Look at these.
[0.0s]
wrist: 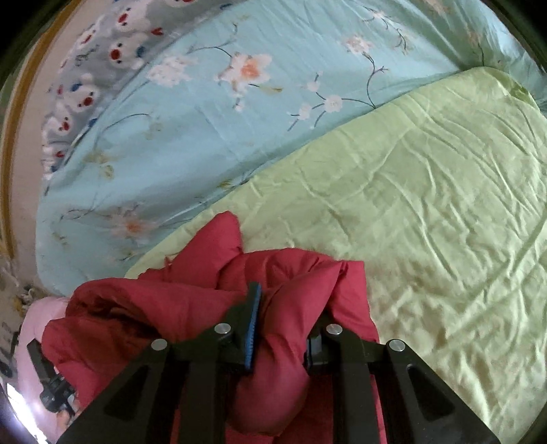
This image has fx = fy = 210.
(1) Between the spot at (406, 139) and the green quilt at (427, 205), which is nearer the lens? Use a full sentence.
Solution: Between the green quilt at (427, 205) and the spot at (406, 139), the one closer to the camera is the green quilt at (427, 205).
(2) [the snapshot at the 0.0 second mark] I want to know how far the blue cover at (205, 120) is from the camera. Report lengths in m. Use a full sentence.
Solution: The distance between the camera and the blue cover at (205, 120) comes out to 0.227 meters.
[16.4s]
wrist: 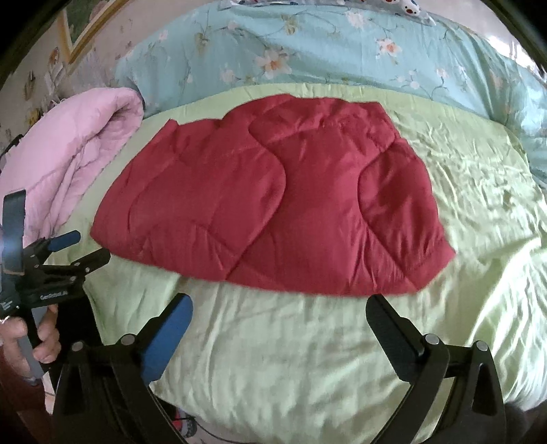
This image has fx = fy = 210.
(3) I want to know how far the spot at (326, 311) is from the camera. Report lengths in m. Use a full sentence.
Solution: Relative to the camera, the spot at (326, 311) sits at a depth of 0.166 meters.
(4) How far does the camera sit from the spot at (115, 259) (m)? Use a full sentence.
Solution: The picture puts the spot at (115, 259) at a depth of 0.268 meters.
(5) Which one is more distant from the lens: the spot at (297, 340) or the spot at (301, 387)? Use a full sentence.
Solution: Measured from the camera, the farther of the spot at (297, 340) and the spot at (301, 387) is the spot at (297, 340).
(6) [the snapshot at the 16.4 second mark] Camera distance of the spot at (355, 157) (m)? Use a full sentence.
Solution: The spot at (355, 157) lies at roughly 0.176 meters from the camera.
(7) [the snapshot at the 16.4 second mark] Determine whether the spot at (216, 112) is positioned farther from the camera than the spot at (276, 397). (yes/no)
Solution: Yes.
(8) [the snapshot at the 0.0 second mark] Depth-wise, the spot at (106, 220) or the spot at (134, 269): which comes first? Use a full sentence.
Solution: The spot at (106, 220) and the spot at (134, 269) differ in depth, and the closer of them is the spot at (106, 220).
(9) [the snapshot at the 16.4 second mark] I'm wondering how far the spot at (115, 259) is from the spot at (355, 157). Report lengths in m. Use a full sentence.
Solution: The spot at (355, 157) and the spot at (115, 259) are 0.366 meters apart.
